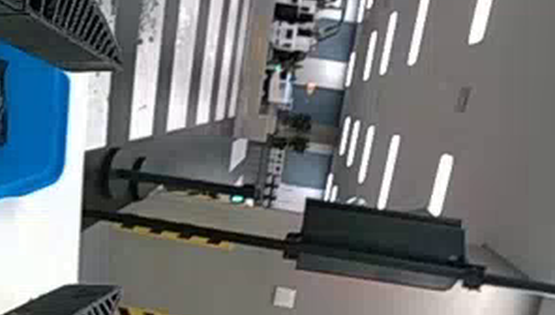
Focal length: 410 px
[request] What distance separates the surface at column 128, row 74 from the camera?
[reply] Around 251.8 centimeters
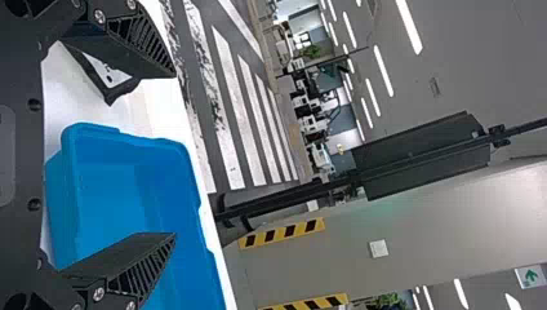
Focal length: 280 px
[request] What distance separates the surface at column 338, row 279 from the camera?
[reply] Around 232.2 centimeters
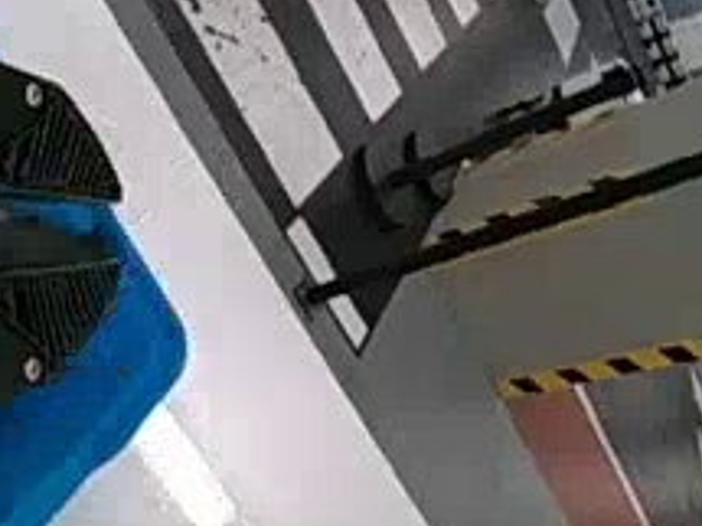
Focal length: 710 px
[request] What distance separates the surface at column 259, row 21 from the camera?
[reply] Around 215.8 centimeters
